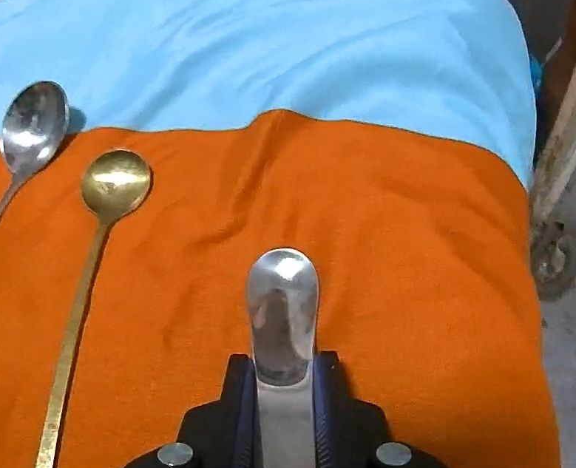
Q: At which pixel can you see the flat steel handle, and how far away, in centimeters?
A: (285, 333), 10.2 cm
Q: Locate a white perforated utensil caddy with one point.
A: No white perforated utensil caddy in view, so I can't say.
